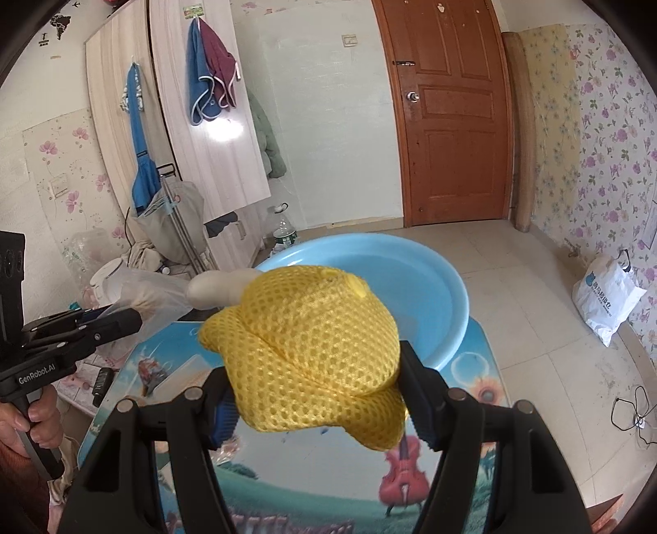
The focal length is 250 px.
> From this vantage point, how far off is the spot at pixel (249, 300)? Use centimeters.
~8.8 centimeters
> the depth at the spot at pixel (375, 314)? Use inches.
~3.6 inches
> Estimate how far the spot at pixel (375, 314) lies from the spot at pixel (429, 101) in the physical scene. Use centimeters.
~160.0 centimeters
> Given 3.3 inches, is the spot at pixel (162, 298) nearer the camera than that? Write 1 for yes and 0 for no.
0
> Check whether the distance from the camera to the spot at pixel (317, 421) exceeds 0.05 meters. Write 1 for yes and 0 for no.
1
